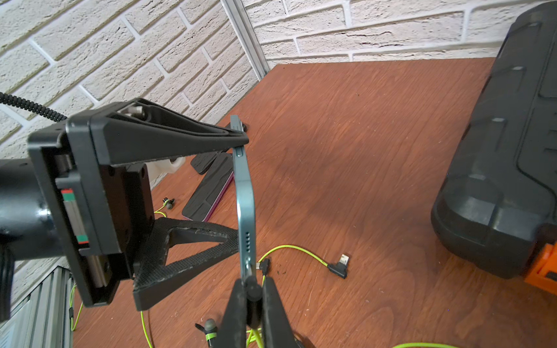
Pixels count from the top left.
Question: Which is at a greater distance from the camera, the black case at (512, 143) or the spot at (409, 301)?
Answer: the spot at (409, 301)

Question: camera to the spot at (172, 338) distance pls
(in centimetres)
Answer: 26.4 cm

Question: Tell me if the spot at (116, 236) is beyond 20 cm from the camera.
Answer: no

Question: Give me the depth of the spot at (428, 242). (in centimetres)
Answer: 22.8 cm

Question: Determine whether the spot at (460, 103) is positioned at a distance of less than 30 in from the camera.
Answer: yes

